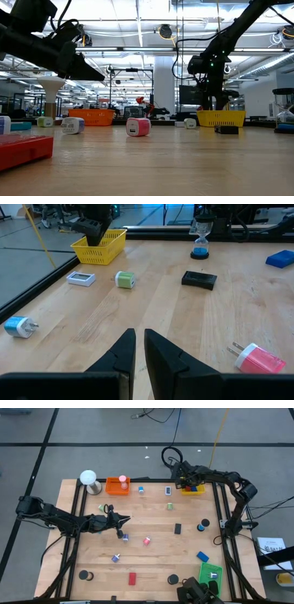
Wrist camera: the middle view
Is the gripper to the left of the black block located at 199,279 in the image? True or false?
True
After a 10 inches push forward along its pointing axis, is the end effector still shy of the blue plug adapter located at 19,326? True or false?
False
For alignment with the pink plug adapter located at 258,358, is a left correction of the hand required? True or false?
False
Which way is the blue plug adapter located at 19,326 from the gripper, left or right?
Left
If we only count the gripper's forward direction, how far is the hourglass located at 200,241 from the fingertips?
375 millimetres
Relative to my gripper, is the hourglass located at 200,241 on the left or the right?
Right
